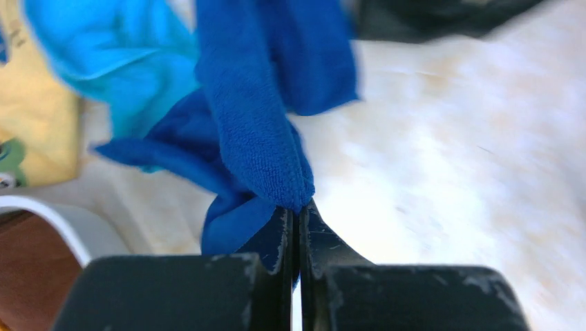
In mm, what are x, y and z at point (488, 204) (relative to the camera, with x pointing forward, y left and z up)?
(302, -195, -40)

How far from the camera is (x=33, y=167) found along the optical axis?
0.289m

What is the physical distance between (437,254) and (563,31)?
25.3 centimetres

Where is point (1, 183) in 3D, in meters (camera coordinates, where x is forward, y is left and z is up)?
(0.282, 0.283, -0.018)

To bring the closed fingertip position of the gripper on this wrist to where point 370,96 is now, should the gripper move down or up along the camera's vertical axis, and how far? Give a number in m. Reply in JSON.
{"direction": "up", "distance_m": 0.088}

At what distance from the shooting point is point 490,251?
305mm

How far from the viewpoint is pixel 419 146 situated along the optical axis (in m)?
0.301

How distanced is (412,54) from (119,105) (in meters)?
0.290

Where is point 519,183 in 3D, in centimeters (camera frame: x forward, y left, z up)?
(30.0, -22.5, -1.9)

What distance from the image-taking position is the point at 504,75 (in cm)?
29.4

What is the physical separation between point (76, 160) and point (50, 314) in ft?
0.468

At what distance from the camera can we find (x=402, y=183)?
0.303 m

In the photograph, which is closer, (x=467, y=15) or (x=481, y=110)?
(x=467, y=15)

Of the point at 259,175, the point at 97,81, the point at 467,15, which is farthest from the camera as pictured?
the point at 97,81

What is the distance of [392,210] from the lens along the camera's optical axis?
0.305 m

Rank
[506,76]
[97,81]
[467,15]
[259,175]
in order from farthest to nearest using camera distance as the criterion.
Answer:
1. [506,76]
2. [97,81]
3. [467,15]
4. [259,175]

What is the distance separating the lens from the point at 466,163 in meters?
0.300

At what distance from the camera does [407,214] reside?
1.000ft

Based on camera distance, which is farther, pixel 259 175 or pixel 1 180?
pixel 1 180

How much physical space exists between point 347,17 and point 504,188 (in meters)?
0.233

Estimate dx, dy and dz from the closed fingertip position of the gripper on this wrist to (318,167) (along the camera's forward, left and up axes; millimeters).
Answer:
(155, -21, 17)

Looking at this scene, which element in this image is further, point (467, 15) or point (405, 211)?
point (405, 211)

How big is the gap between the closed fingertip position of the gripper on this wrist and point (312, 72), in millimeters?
174

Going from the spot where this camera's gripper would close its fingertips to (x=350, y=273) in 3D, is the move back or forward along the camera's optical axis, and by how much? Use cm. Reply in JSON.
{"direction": "back", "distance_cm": 11.5}

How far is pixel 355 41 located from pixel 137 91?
0.217 meters

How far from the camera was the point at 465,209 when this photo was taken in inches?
11.93

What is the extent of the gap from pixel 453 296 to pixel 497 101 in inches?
13.05
